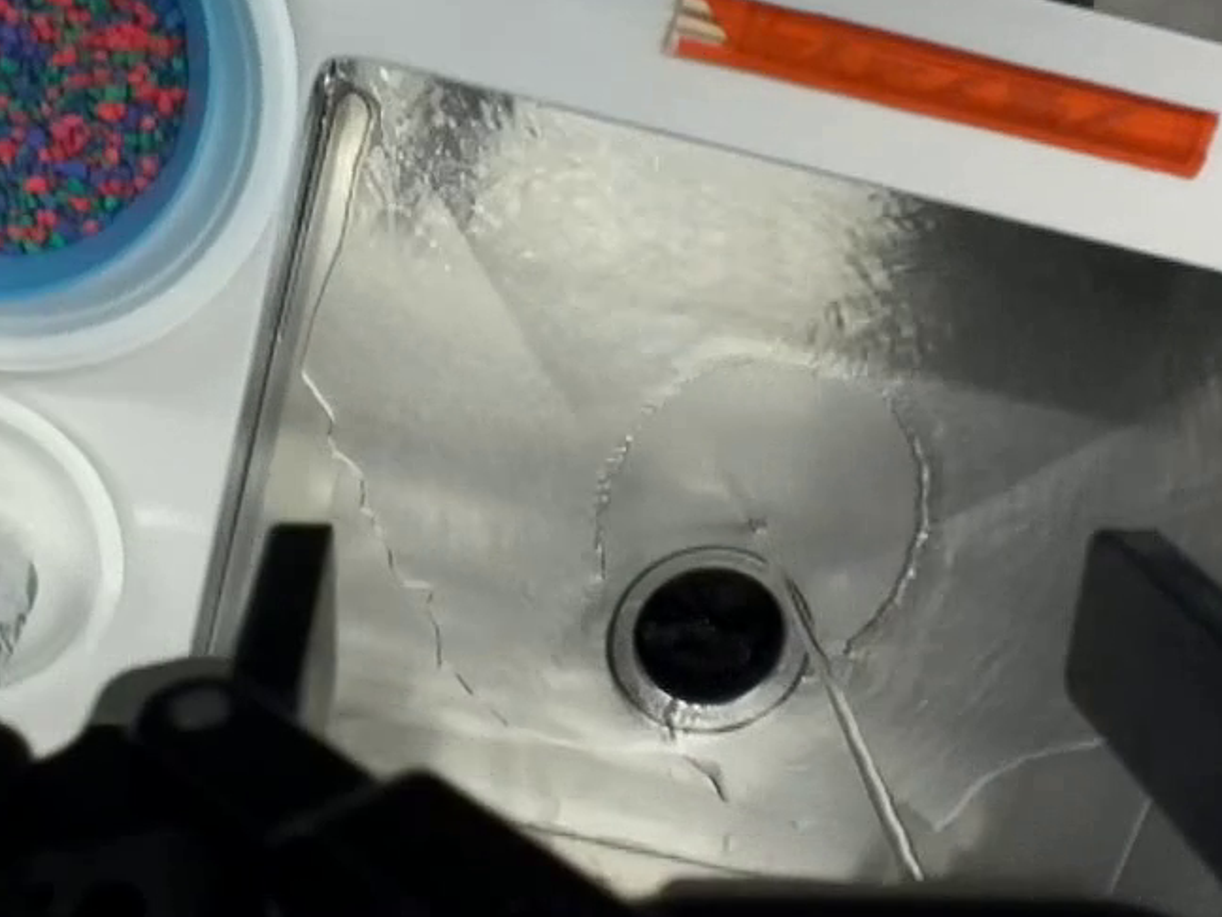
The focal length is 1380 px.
Checking the drain at column 702, row 642 against the orange strip, the one with less depth is the orange strip.
The drain at column 702, row 642 has a width of 11.0 cm.
Going straight from the drain at column 702, row 642 to the orange strip at column 921, row 76 covers 36.4 cm.
